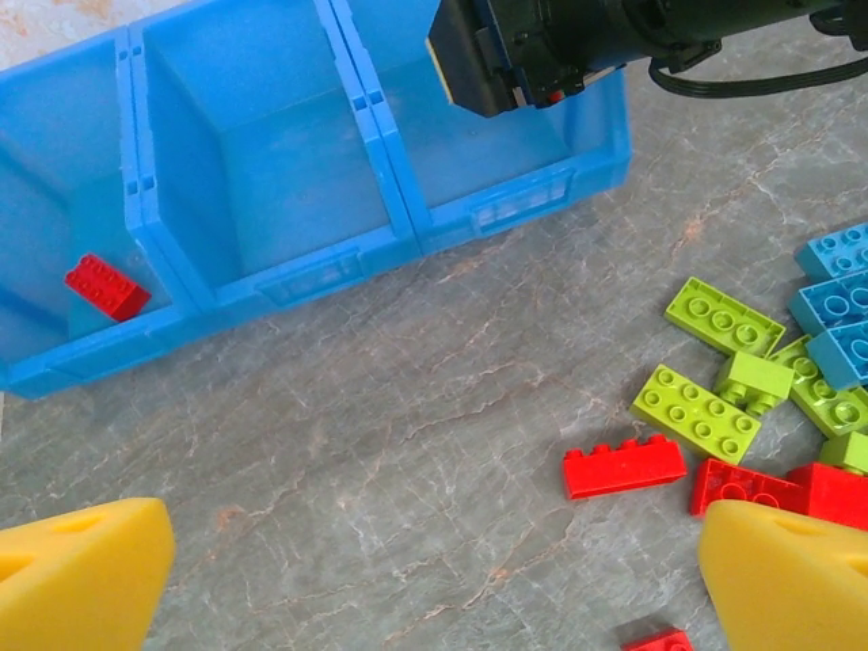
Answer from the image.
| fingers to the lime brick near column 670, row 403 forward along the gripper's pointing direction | 19.8 cm |
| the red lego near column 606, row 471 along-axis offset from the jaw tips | 16.3 cm |
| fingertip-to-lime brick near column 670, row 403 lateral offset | right: 14.1 cm |
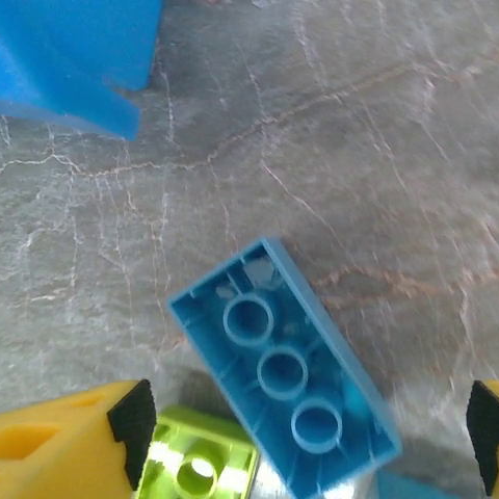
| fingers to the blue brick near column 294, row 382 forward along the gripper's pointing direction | 1.3 cm |
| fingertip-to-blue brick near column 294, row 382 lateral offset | left: 0.4 cm |
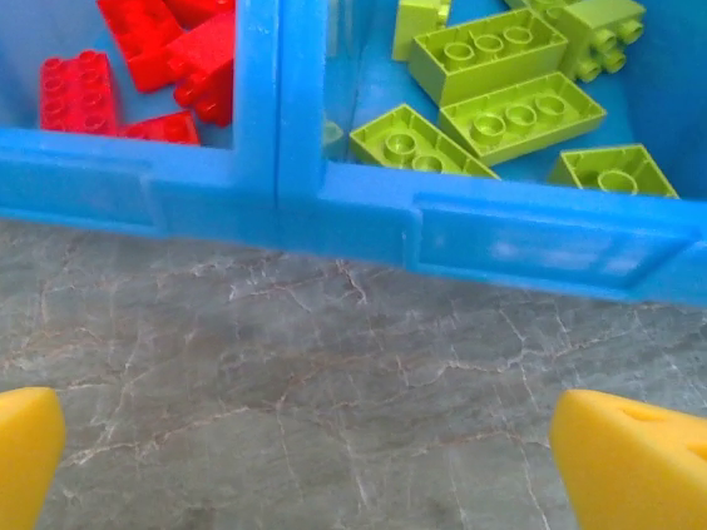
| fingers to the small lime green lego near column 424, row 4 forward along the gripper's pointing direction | 18.4 cm |
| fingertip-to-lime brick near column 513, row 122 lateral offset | right: 8.8 cm |
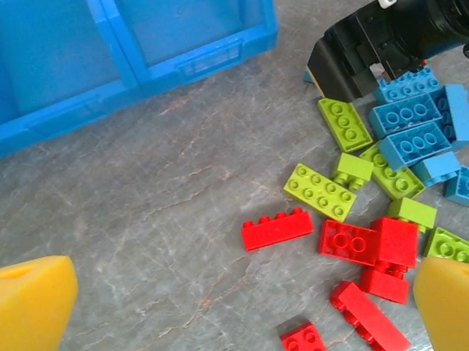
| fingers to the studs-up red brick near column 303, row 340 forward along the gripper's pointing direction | 11.9 cm |
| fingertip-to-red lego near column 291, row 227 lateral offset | right: 4.2 cm |
